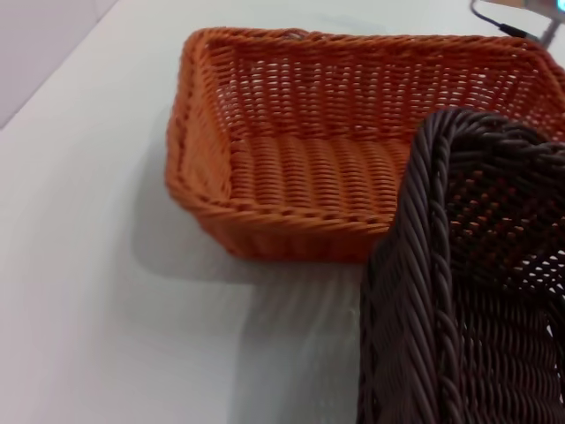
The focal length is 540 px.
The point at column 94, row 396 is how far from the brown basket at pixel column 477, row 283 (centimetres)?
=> The 3D distance between the brown basket at pixel column 477, row 283 and the point at column 94, row 396 comes to 30.0 cm.
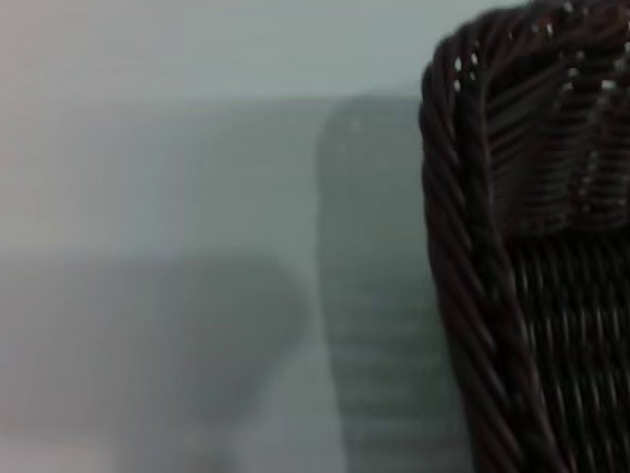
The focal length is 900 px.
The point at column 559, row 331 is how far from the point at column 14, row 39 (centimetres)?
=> The 3D distance between the point at column 14, row 39 and the point at column 559, row 331 comes to 23.7 cm.
